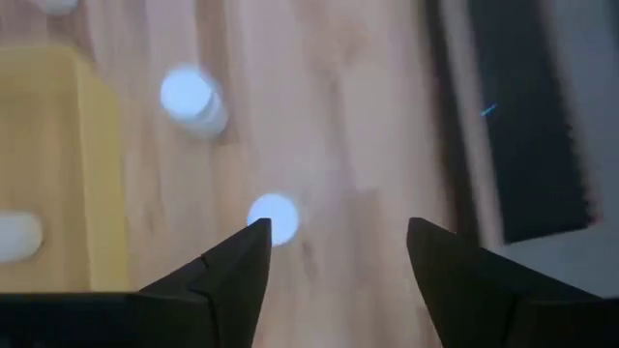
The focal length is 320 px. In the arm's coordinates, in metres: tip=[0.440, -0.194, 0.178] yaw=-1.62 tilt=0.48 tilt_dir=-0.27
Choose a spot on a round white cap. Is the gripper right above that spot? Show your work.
Round white cap: at (274, 207)
Where the gripper would land: (300, 218)
Gap right in the image: about -0.025 m
Gap up in the image: about 0.010 m
Image right, in the arm's axes = (cos(yaw), sin(yaw)) = (cos(-1.62), sin(-1.62)) = (-0.049, -0.999)
Image up, in the arm's axes = (-sin(yaw), cos(yaw)) = (0.999, -0.049)
Move = gap right * image right + gap up * image up = -0.025 * (-0.049, -0.999) + 0.010 * (0.999, -0.049) = (0.011, 0.024) m
Target = tip + move = (0.440, -0.194) + (0.011, 0.024) = (0.451, -0.170) m
Length of the move = sqrt(0.011^2 + 0.024^2) = 0.026 m
Lined up (within 0.02 m)? 0.026 >= 0.02, so no
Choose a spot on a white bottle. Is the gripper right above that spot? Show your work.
White bottle: at (191, 101)
Where the gripper would land: (300, 218)
Gap right in the image: about -0.083 m
Gap up in the image: about 0.084 m
Image right, in the arm's axes = (cos(yaw), sin(yaw)) = (cos(-1.62), sin(-1.62)) = (-0.049, -0.999)
Image up, in the arm's axes = (-sin(yaw), cos(yaw)) = (0.999, -0.049)
Move = gap right * image right + gap up * image up = -0.083 * (-0.049, -0.999) + 0.084 * (0.999, -0.049) = (0.088, 0.079) m
Target = tip + move = (0.440, -0.194) + (0.088, 0.079) = (0.528, -0.115) m
Length of the move = sqrt(0.088^2 + 0.079^2) = 0.118 m
Lined up (within 0.02 m)? 0.118 >= 0.02, so no
